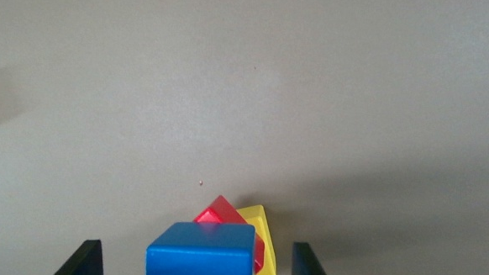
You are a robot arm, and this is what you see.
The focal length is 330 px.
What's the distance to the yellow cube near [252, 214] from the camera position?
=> 257 millimeters.
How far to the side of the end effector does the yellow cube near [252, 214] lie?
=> 36 millimeters to the right.
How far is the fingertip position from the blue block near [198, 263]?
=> 23 millimeters.
